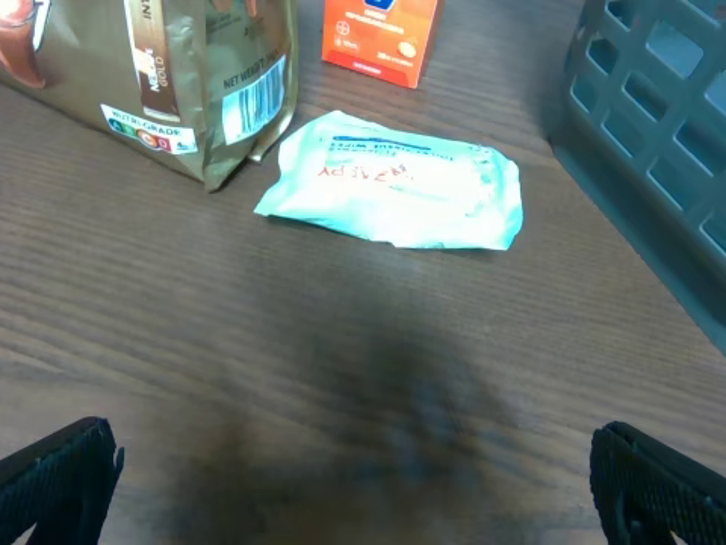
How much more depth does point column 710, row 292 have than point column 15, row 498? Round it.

approx. 0.17 m

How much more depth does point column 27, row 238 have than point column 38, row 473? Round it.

approx. 0.15 m

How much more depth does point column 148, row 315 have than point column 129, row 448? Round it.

approx. 0.03 m

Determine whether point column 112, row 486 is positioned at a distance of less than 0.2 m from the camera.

yes

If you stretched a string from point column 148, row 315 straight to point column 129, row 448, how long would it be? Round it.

approx. 0.06 m

